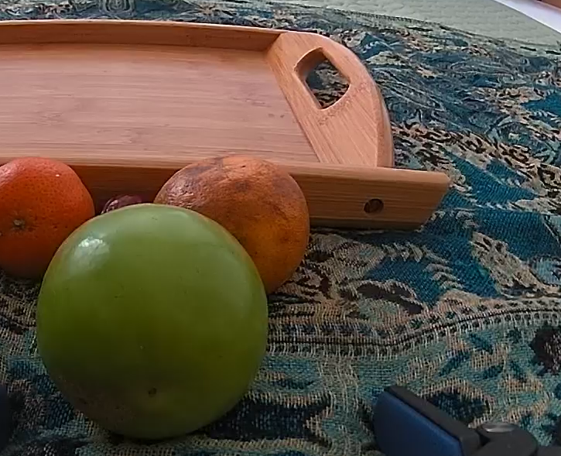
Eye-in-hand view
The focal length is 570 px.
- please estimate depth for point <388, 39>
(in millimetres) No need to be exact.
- 613 mm
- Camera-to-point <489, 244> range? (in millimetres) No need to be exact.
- 235 mm
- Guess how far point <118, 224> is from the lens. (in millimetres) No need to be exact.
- 131 mm
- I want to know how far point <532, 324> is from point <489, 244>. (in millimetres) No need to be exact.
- 60 mm
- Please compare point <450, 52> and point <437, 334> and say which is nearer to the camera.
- point <437, 334>
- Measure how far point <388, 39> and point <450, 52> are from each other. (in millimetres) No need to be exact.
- 76 mm
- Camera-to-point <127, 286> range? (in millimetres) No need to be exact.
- 119 mm
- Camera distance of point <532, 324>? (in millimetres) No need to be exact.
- 179 mm
